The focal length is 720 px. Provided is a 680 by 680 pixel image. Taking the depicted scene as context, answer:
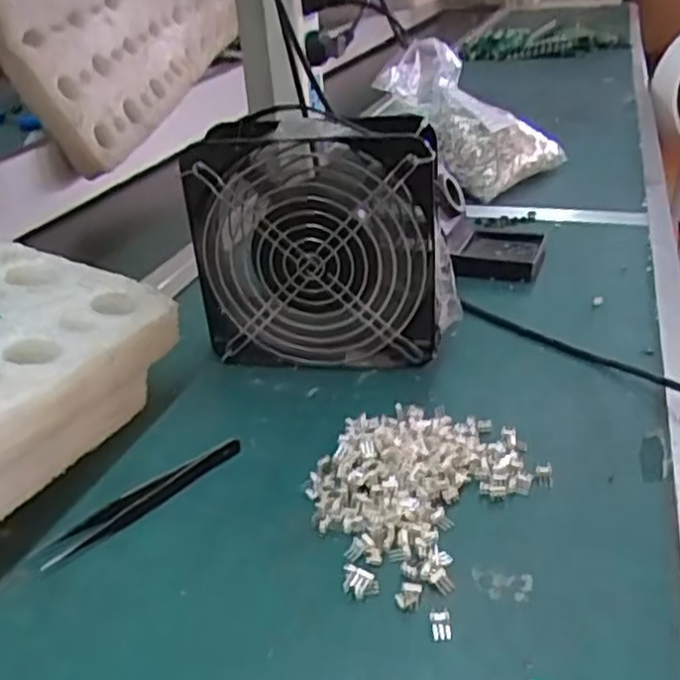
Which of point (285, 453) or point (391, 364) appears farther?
point (391, 364)

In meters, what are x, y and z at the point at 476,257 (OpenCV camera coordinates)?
(0.110, -0.067, 0.584)

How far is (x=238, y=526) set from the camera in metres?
0.36

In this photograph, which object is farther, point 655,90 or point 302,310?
point 655,90

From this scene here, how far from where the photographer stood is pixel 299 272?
1.457 ft

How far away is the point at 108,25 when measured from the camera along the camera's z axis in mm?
818

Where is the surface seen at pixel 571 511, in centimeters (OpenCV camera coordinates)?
(11.2, 8.4, 35.2)

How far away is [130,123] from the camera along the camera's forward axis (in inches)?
32.25

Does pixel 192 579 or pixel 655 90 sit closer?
pixel 192 579

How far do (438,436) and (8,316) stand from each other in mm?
238

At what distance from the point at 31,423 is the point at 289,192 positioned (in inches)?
7.39

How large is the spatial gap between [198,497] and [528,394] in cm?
20.3

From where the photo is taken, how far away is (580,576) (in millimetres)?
317

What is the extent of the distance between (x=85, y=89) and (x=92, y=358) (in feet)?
1.69

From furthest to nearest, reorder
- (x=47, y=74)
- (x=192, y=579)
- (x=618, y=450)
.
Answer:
1. (x=47, y=74)
2. (x=618, y=450)
3. (x=192, y=579)

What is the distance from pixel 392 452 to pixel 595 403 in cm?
13.3

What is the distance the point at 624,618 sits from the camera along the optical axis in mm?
297

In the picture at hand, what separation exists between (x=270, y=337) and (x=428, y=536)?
0.19m

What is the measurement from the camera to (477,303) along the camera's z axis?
0.54 m

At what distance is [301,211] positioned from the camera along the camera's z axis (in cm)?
42.4

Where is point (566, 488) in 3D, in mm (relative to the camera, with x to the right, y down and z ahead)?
(115, 75, 367)

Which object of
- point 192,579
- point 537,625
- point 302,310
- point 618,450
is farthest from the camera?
point 302,310

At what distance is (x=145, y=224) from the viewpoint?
817 millimetres
